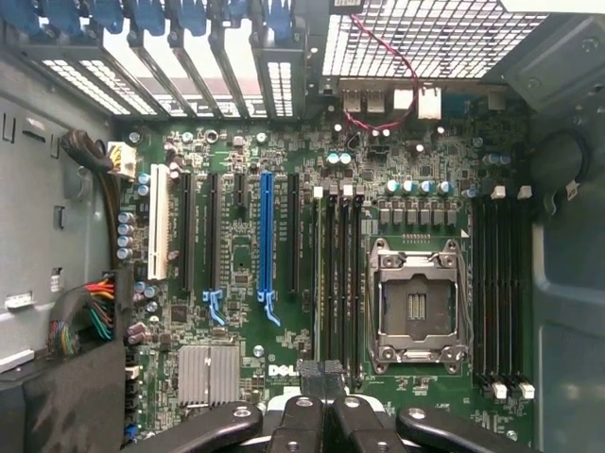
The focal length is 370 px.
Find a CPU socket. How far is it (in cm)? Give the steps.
Pixel: (417, 307)
Endpoints: (417, 251), (417, 362)
Apparent span = 362 - 251 = 111 px
True span ≈ 8.5 cm
Depth = focal length × true span / apparent span = 370 × 8.5 / 111 = 28.3 cm
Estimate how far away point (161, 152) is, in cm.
29.4
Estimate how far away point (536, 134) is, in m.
0.29
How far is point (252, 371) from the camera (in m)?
0.29
